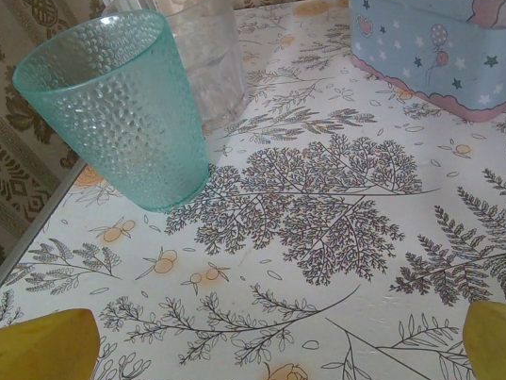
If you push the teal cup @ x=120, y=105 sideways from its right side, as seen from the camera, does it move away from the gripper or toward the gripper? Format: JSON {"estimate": "away from the gripper"}
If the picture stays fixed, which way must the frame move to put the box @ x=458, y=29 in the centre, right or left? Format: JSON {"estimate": "right"}
